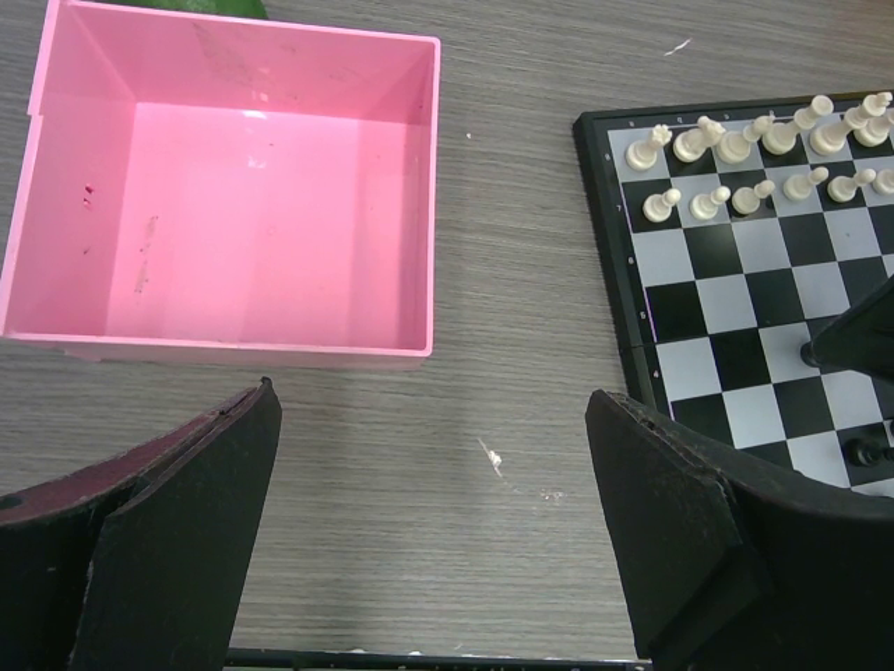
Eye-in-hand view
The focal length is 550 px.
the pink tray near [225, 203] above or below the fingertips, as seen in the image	above
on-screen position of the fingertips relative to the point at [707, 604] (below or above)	above
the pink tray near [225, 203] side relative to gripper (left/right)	left
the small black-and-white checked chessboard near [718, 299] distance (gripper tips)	227 mm
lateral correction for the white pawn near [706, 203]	right
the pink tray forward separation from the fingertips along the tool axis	166 mm
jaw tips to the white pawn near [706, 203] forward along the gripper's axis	178 mm
